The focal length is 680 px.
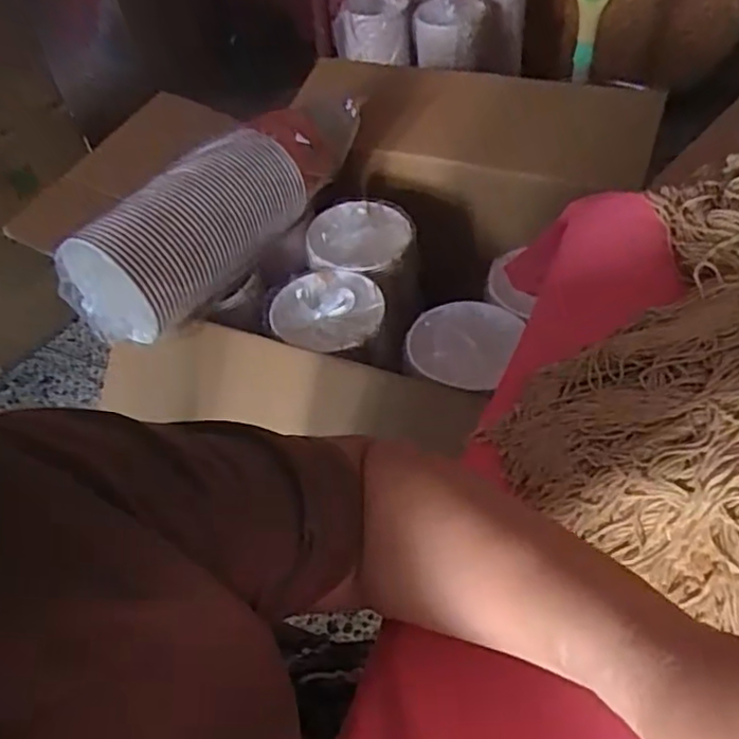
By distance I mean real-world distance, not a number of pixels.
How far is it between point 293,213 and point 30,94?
75.9cm

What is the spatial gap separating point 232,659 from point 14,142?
1436 mm

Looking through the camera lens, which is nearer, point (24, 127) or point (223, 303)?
point (223, 303)

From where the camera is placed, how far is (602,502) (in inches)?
15.37

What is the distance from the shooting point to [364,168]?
1.224 metres

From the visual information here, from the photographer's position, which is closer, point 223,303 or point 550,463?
point 550,463

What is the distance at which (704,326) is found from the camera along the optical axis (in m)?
0.436

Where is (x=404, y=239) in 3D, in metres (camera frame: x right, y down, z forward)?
(0.056, -0.203, 1.072)

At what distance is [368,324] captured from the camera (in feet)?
3.159

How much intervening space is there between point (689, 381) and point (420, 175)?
88.3cm

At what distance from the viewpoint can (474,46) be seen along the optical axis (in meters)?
1.777

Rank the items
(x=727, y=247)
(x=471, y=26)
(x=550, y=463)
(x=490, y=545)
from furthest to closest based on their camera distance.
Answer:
(x=471, y=26) → (x=727, y=247) → (x=550, y=463) → (x=490, y=545)

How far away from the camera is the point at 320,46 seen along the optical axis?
2310 mm

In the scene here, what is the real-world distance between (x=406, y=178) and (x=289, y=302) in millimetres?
368

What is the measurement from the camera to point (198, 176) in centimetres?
94.3

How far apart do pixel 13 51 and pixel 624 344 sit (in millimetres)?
1399

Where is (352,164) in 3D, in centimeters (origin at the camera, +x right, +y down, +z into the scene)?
(-3.1, -36.5, 122.0)

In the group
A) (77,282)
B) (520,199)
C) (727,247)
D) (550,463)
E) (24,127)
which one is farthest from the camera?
(24,127)

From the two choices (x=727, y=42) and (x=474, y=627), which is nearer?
(x=474, y=627)

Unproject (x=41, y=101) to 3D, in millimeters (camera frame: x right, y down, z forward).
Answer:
(-677, -555, 1415)

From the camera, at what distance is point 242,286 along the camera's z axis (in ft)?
3.309

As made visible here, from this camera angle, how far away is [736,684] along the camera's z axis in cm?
18.7

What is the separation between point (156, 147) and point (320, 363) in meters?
0.748
